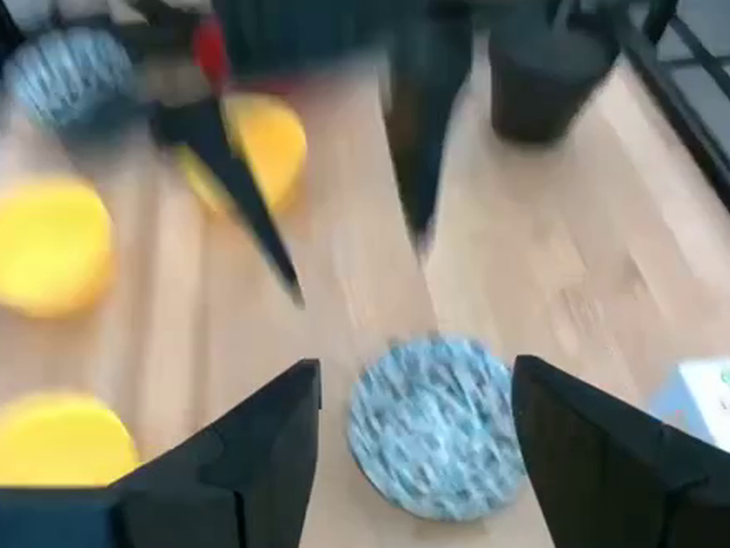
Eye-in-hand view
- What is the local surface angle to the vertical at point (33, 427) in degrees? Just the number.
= 27
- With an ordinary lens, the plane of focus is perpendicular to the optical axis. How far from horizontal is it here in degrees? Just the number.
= 35
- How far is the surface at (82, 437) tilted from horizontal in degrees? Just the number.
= 58
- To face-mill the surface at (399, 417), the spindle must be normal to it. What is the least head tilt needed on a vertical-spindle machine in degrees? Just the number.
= 20
